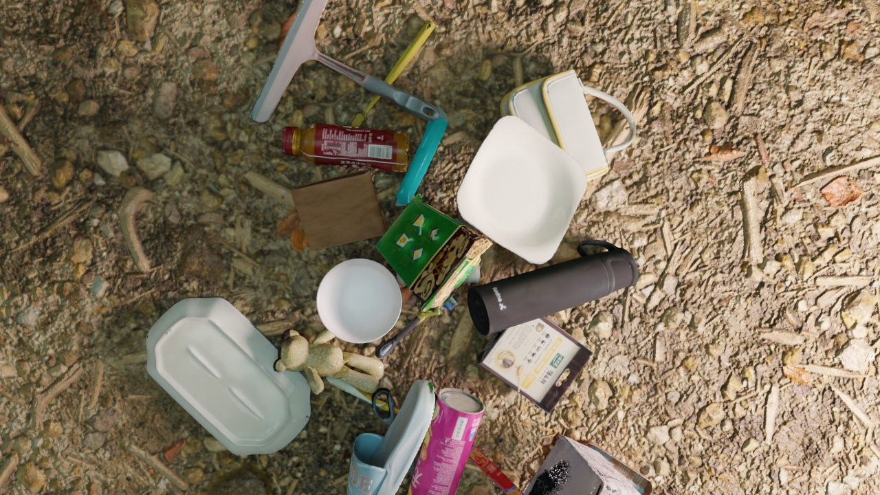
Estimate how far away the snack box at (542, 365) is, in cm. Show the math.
Edges: (498, 332), (570, 385)
Physical size ≈ 13.2 cm
Size in the image = √((570 - 498)² + (385 - 332)²) = 89 px
Focal length ≈ 630 px
Distance = focal length × physical size / size in the image = 630 × 13.2 / 89 = 93.4 cm
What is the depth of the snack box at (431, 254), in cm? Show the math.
Edges: (481, 235), (419, 311)
Physical size ≈ 12.4 cm
Size in the image = √((481 - 419)² + (311 - 235)²) = 98 px
Distance = focal length × physical size / size in the image = 630 × 12.4 / 98 = 79.7 cm
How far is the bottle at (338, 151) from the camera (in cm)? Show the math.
Edges: (281, 139), (408, 152)
Physical size ≈ 17.9 cm
Size in the image = √((408 - 281)² + (152 - 139)²) = 128 px
Distance = focal length × physical size / size in the image = 630 × 17.9 / 128 = 88.1 cm
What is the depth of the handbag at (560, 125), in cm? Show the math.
Edges: (506, 94), (608, 170)
Physical size ≈ 18.3 cm
Size in the image = √((608 - 506)² + (170 - 94)²) = 127 px
Distance = focal length × physical size / size in the image = 630 × 18.3 / 127 = 90.8 cm
